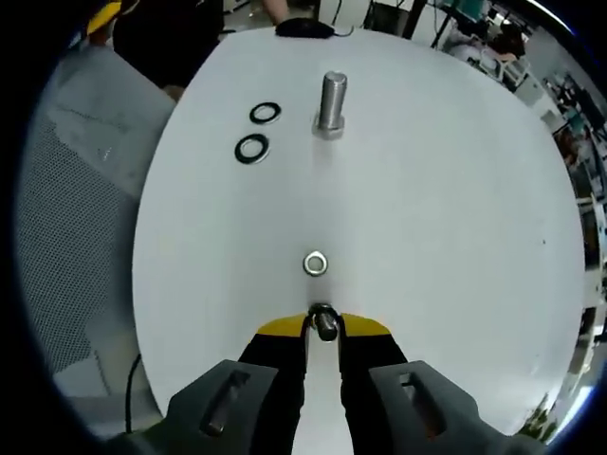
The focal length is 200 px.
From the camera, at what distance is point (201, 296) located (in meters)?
0.146

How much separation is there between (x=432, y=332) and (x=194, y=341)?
0.217 metres

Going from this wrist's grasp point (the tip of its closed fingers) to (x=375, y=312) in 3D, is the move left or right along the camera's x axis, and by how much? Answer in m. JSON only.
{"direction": "right", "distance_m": 0.039}

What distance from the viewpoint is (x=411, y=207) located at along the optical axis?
170 mm

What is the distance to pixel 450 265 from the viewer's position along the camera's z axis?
0.519 ft

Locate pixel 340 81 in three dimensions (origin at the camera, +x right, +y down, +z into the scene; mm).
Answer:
(21, -111, 121)

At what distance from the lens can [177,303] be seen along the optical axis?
0.143 meters

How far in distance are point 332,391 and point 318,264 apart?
0.380 feet

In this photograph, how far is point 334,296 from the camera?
0.492 ft

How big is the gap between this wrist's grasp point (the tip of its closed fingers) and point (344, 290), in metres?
0.028

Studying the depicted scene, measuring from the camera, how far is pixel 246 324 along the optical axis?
0.467 ft

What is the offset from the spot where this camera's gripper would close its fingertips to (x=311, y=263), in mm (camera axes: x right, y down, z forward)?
(-13, -27, 28)

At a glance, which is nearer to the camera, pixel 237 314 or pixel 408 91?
pixel 237 314

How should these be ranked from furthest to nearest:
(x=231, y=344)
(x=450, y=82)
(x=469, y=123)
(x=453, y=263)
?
1. (x=450, y=82)
2. (x=469, y=123)
3. (x=453, y=263)
4. (x=231, y=344)

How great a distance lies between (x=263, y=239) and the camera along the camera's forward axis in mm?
159

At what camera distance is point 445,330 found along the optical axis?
14.4cm

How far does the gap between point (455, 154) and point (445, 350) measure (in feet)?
0.729

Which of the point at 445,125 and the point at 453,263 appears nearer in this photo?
the point at 453,263

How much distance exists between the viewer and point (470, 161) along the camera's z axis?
0.622 ft

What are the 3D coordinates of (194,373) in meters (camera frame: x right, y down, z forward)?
(-0.113, 0.138, 0.128)

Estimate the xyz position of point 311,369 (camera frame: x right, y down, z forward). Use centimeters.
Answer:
(-0.2, 11.6, 13.5)

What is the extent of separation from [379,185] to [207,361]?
0.228 m

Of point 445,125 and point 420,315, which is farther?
point 445,125

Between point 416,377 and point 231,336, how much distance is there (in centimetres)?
14.4

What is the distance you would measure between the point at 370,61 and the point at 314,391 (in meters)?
0.432

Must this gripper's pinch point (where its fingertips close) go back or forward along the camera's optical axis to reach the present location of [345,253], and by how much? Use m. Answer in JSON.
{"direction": "forward", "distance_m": 0.030}

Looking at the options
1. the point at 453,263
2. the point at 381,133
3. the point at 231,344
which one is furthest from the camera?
the point at 381,133
